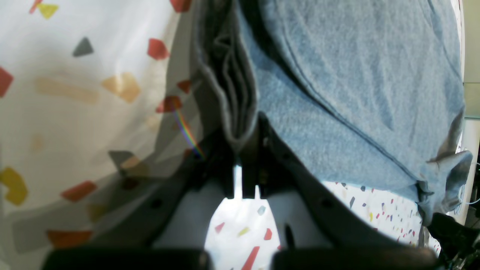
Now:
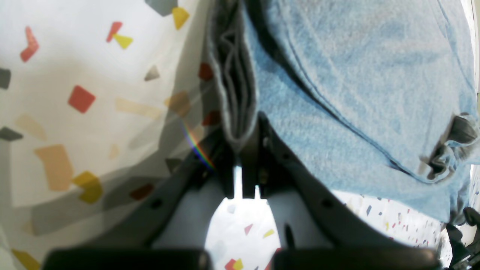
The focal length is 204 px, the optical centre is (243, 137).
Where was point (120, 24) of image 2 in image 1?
out of view
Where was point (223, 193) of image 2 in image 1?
on the gripper
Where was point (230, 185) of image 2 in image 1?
on the gripper
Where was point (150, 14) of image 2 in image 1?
out of view
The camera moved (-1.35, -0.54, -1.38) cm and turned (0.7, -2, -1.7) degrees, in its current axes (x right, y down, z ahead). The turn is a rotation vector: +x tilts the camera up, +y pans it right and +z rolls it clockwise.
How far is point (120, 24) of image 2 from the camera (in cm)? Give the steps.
In image 1: out of view, so can't triangulate
Depth ~ 8.2 cm
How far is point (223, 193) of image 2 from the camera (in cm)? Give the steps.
In image 1: it moves with the camera, so can't triangulate
Depth ~ 10.6 cm
